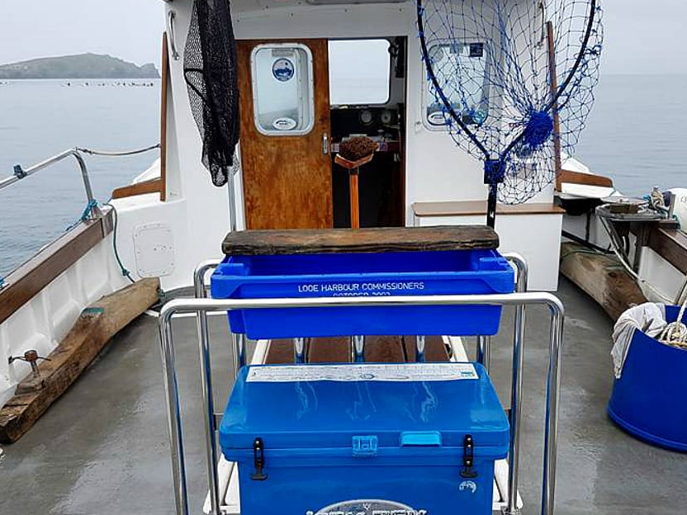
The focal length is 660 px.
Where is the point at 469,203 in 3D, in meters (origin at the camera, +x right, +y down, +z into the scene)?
(0.97, -0.42, 5.05)

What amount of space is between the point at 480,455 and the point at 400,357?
858 millimetres

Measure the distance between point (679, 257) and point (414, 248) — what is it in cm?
267

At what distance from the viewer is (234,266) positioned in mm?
1902

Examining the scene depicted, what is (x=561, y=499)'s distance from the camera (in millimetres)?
2542

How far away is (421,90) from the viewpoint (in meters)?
4.96

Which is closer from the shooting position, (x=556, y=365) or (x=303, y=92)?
(x=556, y=365)

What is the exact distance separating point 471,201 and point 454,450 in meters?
3.62

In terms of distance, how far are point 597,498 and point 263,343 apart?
57.9 inches

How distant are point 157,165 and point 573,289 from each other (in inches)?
178

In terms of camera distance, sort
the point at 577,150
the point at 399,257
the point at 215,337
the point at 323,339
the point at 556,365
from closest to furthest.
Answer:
the point at 556,365, the point at 399,257, the point at 323,339, the point at 215,337, the point at 577,150

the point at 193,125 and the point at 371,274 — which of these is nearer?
the point at 371,274

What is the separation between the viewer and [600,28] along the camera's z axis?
111 inches

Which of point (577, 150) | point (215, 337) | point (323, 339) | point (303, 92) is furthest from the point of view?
point (577, 150)

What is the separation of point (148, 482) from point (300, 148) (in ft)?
9.84

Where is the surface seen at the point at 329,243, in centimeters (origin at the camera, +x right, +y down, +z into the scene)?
(-4, -4, 199)

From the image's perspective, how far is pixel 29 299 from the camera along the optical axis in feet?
11.6

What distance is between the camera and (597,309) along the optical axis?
15.0 ft

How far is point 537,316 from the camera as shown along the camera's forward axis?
14.9 feet

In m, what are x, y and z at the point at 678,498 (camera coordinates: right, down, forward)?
(1.32, 0.95, 2.54)

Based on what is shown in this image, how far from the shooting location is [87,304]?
14.3 ft

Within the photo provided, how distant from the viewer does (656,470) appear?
2.72 metres
